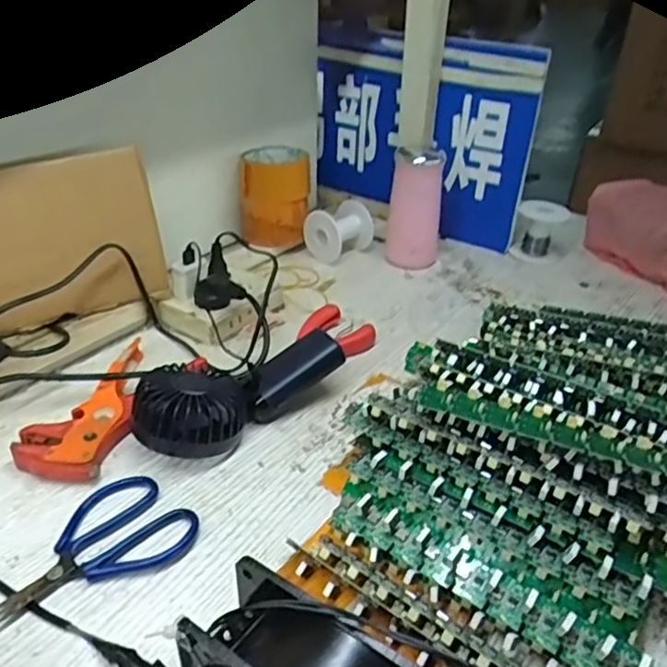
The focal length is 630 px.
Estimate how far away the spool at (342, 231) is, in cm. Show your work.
Edges: (304, 242), (372, 221)
Actual size ~ 9.2 cm
Size in the image = sqrt((372 - 304)**2 + (242 - 221)**2) = 71 px
Depth = focal length * actual size / size in the image = 630 * 9.2 / 71 = 81.6 cm
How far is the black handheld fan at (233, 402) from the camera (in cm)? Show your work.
Edges: (132, 414), (344, 363)
Actual size ~ 18.3 cm
Size in the image = sqrt((344 - 132)**2 + (414 - 363)**2) = 218 px
Depth = focal length * actual size / size in the image = 630 * 18.3 / 218 = 52.9 cm
